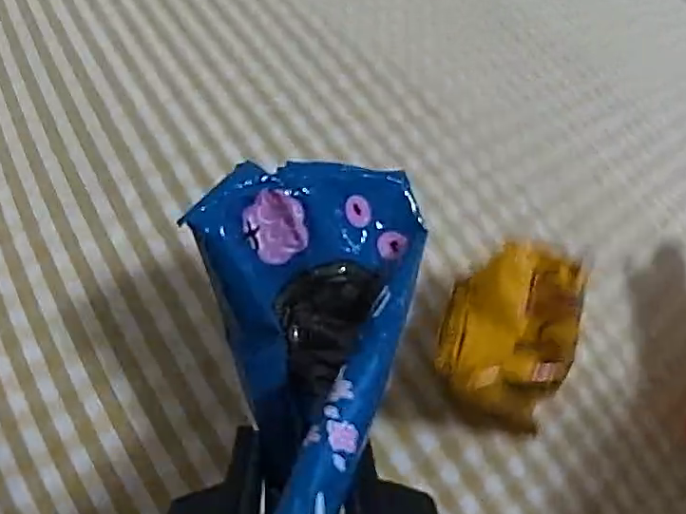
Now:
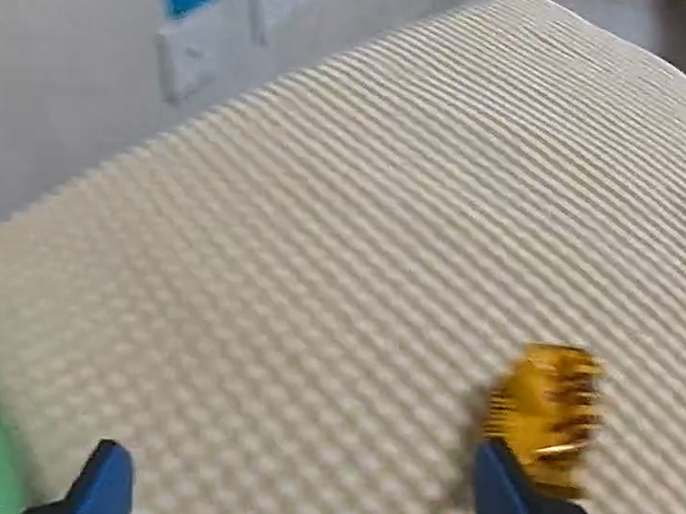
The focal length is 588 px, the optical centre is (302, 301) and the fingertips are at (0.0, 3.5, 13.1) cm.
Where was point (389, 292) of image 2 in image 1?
[346, 146]
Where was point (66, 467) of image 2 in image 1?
out of view
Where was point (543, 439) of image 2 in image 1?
[504, 356]
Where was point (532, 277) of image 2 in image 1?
[516, 169]
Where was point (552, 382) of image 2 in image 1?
[526, 290]
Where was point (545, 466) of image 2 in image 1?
[505, 389]
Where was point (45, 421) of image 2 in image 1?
out of view
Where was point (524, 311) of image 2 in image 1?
[501, 203]
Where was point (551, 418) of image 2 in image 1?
[517, 332]
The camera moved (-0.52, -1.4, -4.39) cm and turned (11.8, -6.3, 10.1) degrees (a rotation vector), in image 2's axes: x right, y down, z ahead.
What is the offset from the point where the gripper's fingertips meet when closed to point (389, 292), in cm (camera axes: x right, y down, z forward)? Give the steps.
Same point in image 1: (346, 146)
Lens distortion: too large to triangulate
Depth ≈ 26.8 cm
Right of the camera = (x − centre x) × depth ÷ focal length = (389 − 302) × 26.8 ÷ 588 = 4.0 cm
Down from the camera = (y − centre y) × depth ÷ focal length = (292 − 301) × 26.8 ÷ 588 = -0.4 cm
Offset = (right, down, depth) − fingertips = (4.0, -0.4, 26.8) − (0.0, 3.5, 13.1) = (4.0, -3.9, 13.7) cm
Between the fingers? no
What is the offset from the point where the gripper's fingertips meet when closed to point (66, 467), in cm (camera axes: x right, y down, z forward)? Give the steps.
Same point in image 1: out of view, so can't triangulate
Depth ≈ 21.6 cm
Right of the camera ≈ -9.5 cm
Down from the camera ≈ 6.7 cm
Offset = (right, down, depth) − fingertips = (-9.5, 6.7, 21.6) − (0.0, 3.5, 13.1) = (-9.5, 3.2, 8.5) cm
Between the fingers? no
